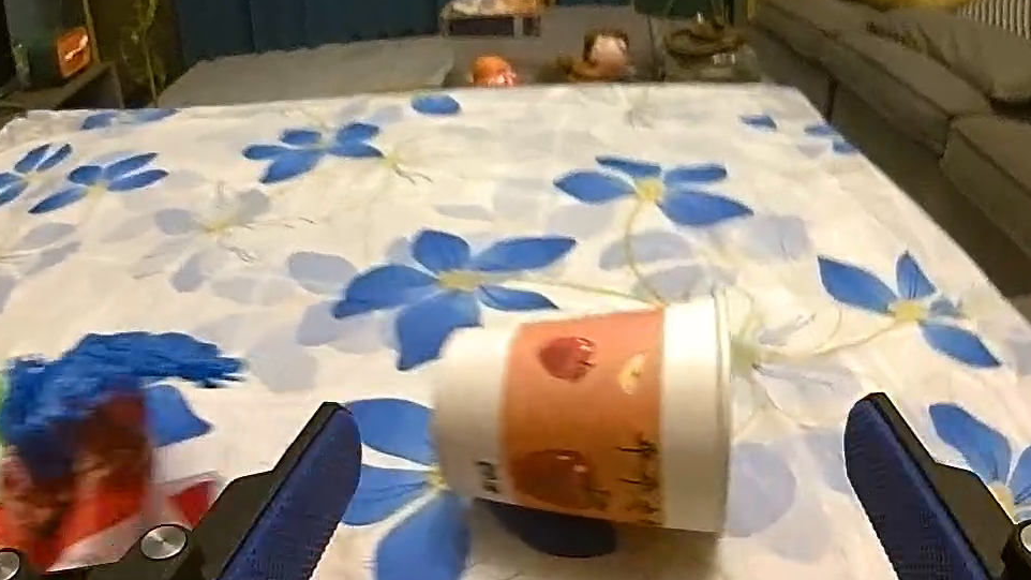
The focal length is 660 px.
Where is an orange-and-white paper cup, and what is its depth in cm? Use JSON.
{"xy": [591, 420], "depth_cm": 16.0}
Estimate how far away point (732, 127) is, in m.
0.465
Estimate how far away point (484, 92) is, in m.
0.506
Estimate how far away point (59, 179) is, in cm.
36.6
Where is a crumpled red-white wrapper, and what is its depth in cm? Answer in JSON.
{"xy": [96, 484], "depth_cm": 10.3}
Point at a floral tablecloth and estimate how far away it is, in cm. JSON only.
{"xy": [396, 217], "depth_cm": 34.0}
